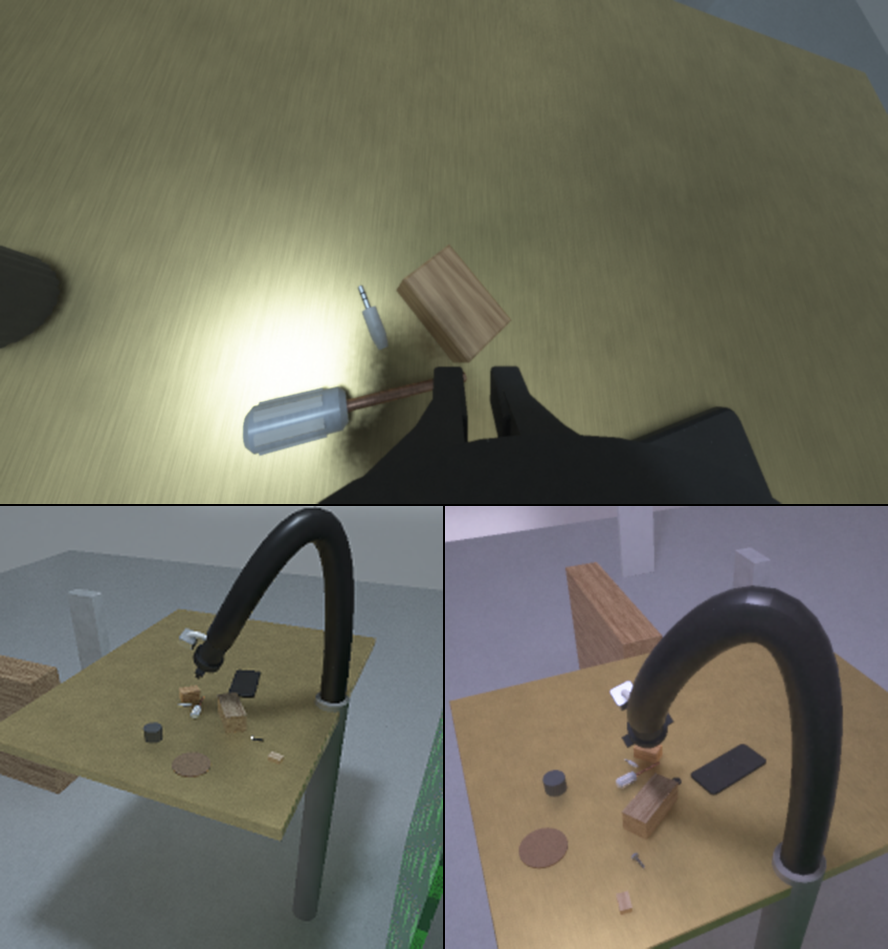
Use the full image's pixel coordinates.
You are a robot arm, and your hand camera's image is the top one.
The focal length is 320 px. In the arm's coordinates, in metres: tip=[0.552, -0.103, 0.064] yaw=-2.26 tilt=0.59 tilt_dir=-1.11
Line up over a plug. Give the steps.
Plug: pixel (372, 322)
Where the gripper would land: (420, 374)
Gap right in the picture ≈ -0.029 m
Gap up in the picture ≈ 0.028 m
Picture right, in the arm's axes = (cos(yaw), sin(yaw)) = (cos(-2.26), sin(-2.26)) = (-0.636, -0.772)
Picture up, in the arm's axes = (-sin(yaw), cos(yaw)) = (0.772, -0.636)
Move = gap right × picture right + gap up × picture up = -0.029 × (-0.636, -0.772) + 0.028 × (0.772, -0.636) = (0.040, 0.005) m
Target = tip + move = (0.552, -0.103) + (0.040, 0.005) = (0.592, -0.098) m
Distance to move = √(0.040² + 0.005²) = 0.040 m
Lined up before the move (within 0.02 m)? 0.040 ≥ 0.02, so no
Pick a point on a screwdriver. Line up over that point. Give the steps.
Screwdriver: pixel (311, 415)
Where the gripper would land: (420, 374)
Gap right in the picture ≈ -0.054 m
Gap up in the picture ≈ -0.015 m
Picture right, in the arm's axes = (cos(yaw), sin(yaw)) = (cos(-2.26), sin(-2.26)) = (-0.636, -0.772)
Picture up, in the arm's axes = (-sin(yaw), cos(yaw)) = (0.772, -0.636)
Move = gap right × picture right + gap up × picture up = -0.054 × (-0.636, -0.772) + (-0.015) × (0.772, -0.636) = (0.023, 0.051) m
Target = tip + move = (0.552, -0.103) + (0.023, 0.051) = (0.575, -0.052) m
Distance to move = √(0.023² + 0.051²) = 0.056 m
Lined up before the move (within 0.02 m)? 0.056 ≥ 0.02, so no
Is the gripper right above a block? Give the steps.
Block: pixel (453, 306)
Where the gripper would land: (420, 374)
Gap right in the picture ≈ 0.010 m
Gap up in the picture ≈ 0.035 m
Picture right, in the arm's axes = (cos(yaw), sin(yaw)) = (cos(-2.26), sin(-2.26)) = (-0.636, -0.772)
Picture up, in the arm's axes = (-sin(yaw), cos(yaw)) = (0.772, -0.636)
Move = gap right × picture right + gap up × picture up = 0.010 × (-0.636, -0.772) + 0.035 × (0.772, -0.636) = (0.021, -0.030) m
Target = tip + move = (0.552, -0.103) + (0.021, -0.030) = (0.573, -0.133) m
Distance to move = √(0.021² + (-0.030)²) = 0.037 m
Lined up (within 0.02 m)? 0.037 ≥ 0.02, so no
